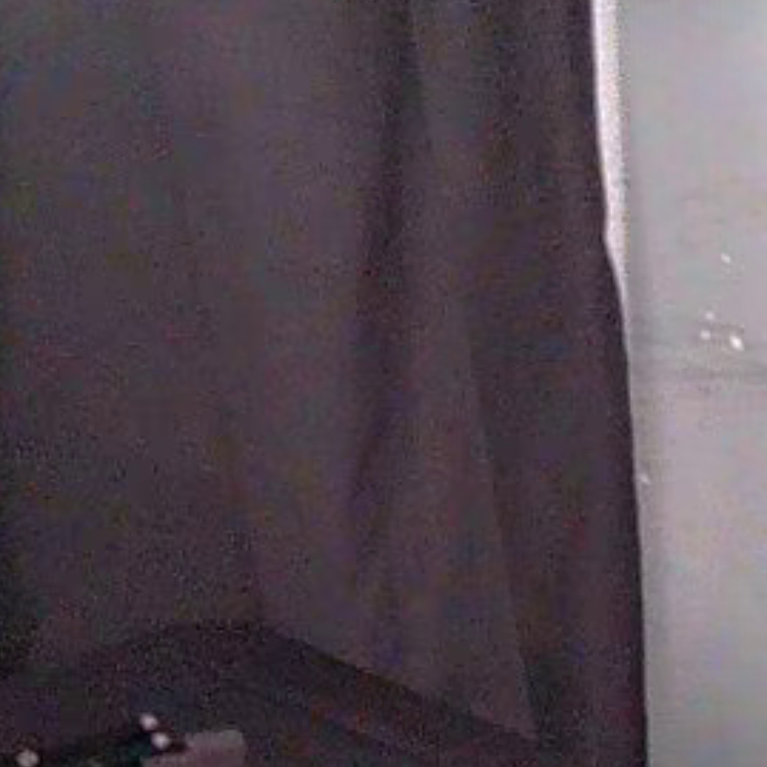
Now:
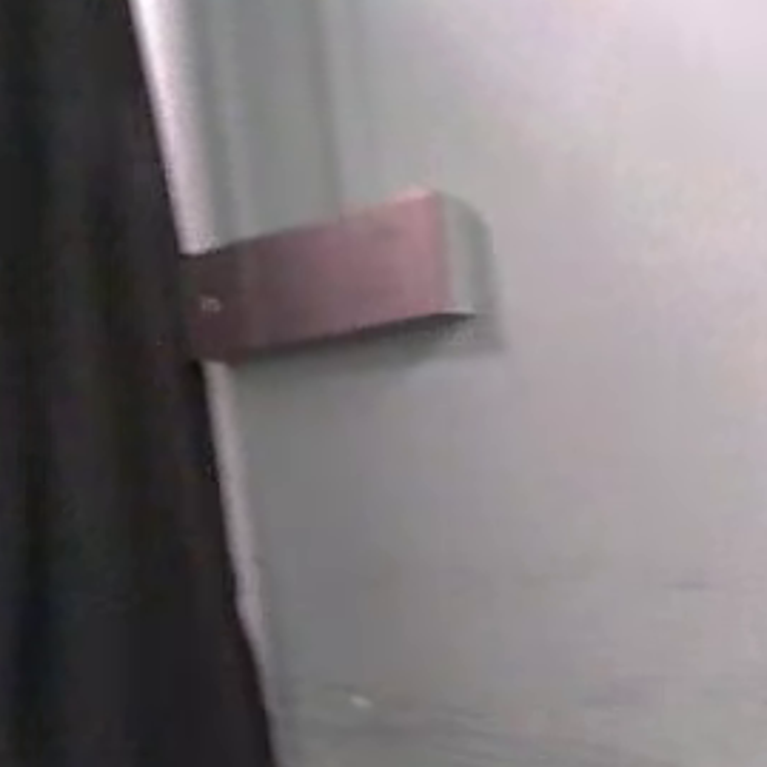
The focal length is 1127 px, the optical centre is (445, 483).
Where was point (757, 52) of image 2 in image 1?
out of view
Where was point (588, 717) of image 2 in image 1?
out of view
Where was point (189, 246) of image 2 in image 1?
out of view
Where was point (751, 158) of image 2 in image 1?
out of view
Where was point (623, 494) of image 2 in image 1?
out of view
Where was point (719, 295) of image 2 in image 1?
out of view
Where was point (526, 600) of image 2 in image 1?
out of view
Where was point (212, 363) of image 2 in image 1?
out of view
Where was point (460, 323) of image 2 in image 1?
out of view
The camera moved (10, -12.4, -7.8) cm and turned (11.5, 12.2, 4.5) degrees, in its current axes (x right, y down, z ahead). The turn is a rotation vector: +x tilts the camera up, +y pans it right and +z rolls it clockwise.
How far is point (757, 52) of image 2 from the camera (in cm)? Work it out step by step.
Match in image 1: out of view, so can't triangulate
Depth: about 67.5 cm
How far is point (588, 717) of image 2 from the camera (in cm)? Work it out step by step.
Match in image 1: out of view, so can't triangulate
Depth: about 80.2 cm
